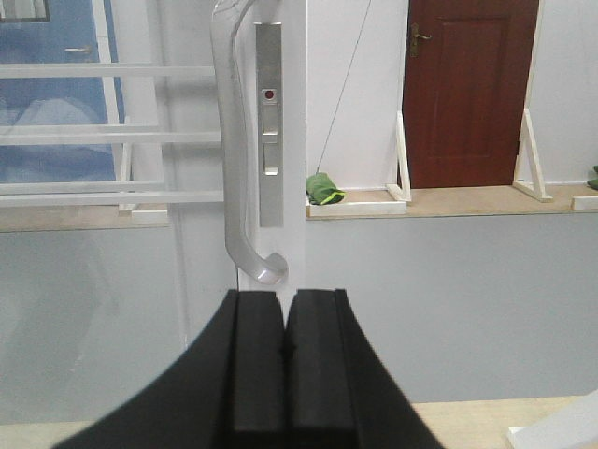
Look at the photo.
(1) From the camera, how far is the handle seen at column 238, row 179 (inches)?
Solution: Looks like 17.2 in.
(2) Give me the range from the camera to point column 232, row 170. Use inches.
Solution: 17.2 in.
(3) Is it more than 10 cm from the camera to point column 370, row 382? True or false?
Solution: False.
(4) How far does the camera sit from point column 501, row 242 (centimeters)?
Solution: That's 251.6 cm.
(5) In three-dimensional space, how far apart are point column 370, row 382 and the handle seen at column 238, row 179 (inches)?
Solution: Straight line: 14.4 in.
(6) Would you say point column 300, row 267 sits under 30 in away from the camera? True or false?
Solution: True.
